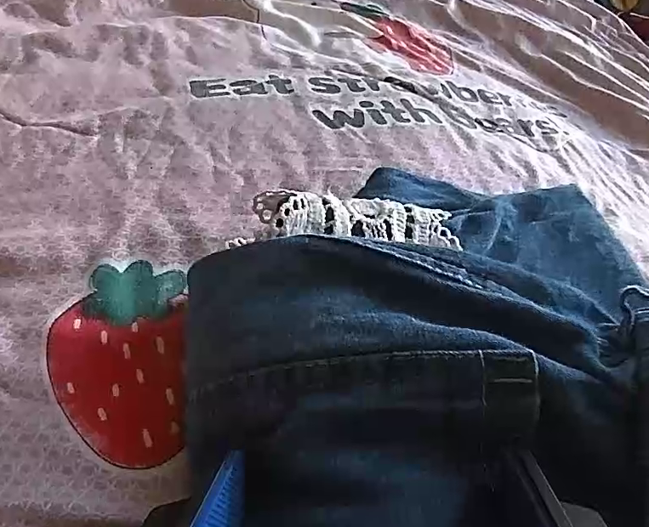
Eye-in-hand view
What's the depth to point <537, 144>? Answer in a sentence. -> Its depth is about 300 mm.
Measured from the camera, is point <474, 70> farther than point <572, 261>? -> Yes
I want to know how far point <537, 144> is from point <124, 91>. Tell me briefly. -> Straight line: 239 mm.
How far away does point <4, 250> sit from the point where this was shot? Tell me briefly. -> Around 166 mm.
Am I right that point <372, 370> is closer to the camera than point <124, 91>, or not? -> Yes
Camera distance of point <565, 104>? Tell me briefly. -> 363 mm, roughly.
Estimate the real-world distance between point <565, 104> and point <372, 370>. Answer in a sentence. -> It's about 340 mm.
